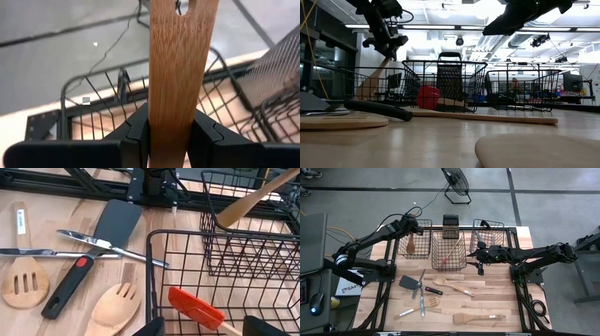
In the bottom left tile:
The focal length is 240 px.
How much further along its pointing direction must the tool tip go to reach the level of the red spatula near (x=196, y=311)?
7.7 in.

